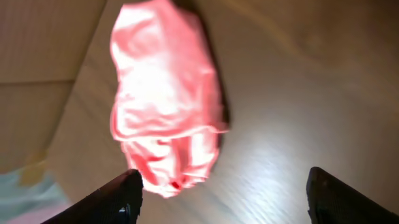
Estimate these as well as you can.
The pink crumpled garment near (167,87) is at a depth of 23 cm.
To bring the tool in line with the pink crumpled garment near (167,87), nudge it left.
